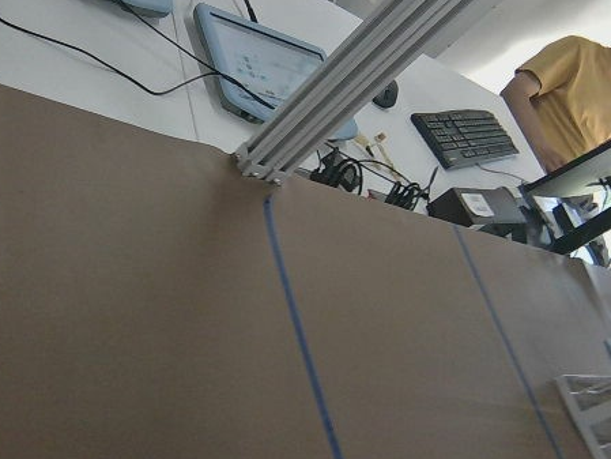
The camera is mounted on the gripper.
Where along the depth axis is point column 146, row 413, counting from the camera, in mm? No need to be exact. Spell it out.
Four hundred eighty-eight millimetres.
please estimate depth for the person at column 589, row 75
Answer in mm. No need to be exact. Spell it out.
Two thousand two hundred fifty-four millimetres.
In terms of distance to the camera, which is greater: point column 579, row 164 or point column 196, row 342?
Point column 579, row 164.
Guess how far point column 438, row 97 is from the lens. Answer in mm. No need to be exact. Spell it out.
One thousand five hundred ninety-one millimetres.
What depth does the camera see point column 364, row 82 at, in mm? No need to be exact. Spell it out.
Six hundred thirty-eight millimetres.
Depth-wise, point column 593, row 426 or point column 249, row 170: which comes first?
Point column 249, row 170.
